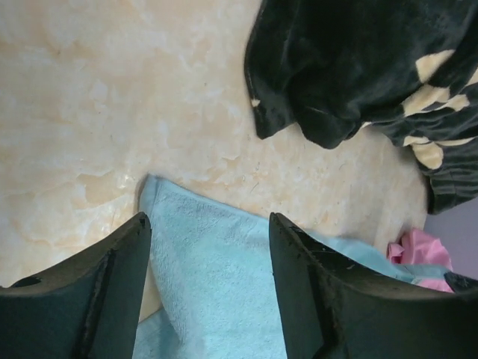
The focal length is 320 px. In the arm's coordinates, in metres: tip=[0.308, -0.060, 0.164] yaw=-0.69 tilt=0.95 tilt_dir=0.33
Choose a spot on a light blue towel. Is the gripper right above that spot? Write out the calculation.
Light blue towel: pixel (218, 321)
Where the gripper would land: (101, 186)
Offset right in the picture ≈ 0.136 m
Offset up in the picture ≈ -0.170 m
Picture right, in the arm's axes = (cos(yaw), sin(yaw)) = (cos(-0.69), sin(-0.69)) = (0.771, -0.637)
Picture up, in the arm's axes = (-sin(yaw), cos(yaw)) = (0.637, 0.771)
Move = offset right · picture right + offset up · picture up = 0.136 · (0.771, -0.637) + (-0.170) · (0.637, 0.771) = (-0.003, -0.218) m
Goal = tip + move = (0.308, -0.060) + (-0.003, -0.218) = (0.305, -0.278) m
Distance to move = √((-0.003)² + (-0.218)²) = 0.218 m
Lined up (within 0.02 m)? 0.218 ≥ 0.02, so no
